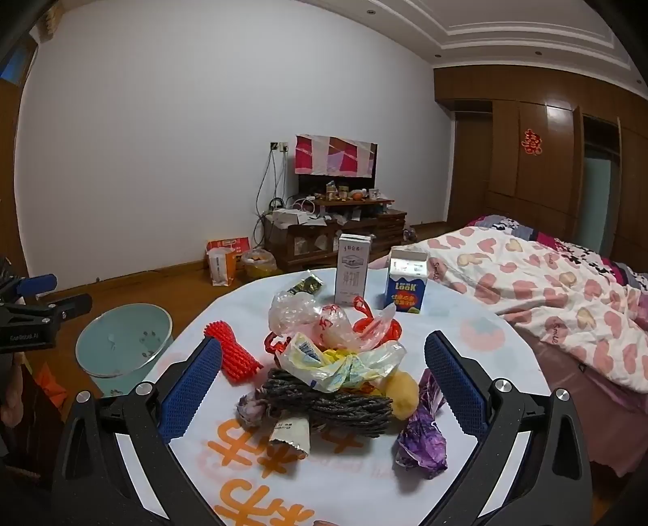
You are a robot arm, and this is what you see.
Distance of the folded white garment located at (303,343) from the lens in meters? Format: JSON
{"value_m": null}

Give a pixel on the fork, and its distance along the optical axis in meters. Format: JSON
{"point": null, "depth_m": null}

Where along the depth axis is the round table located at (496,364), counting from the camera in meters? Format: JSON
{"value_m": 0.29}

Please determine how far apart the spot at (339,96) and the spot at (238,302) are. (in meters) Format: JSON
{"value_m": 2.55}

